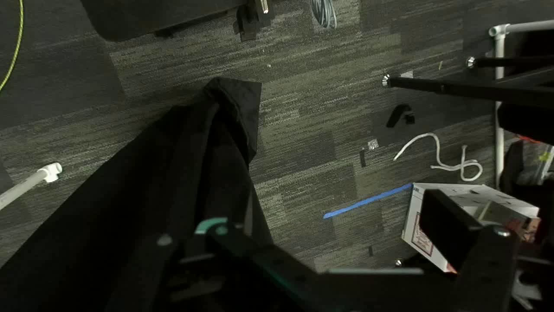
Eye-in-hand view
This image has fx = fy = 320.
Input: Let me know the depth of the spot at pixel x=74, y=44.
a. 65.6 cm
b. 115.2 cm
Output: b
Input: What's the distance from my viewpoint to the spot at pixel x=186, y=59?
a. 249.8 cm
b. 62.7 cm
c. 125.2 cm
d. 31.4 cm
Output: c
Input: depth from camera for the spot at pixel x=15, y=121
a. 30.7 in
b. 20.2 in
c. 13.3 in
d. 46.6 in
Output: d
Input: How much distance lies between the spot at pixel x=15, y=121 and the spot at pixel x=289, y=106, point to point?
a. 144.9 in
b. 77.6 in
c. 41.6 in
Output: c
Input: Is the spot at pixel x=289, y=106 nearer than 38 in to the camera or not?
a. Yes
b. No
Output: b
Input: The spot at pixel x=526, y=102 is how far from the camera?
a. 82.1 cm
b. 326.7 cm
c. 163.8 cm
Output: a
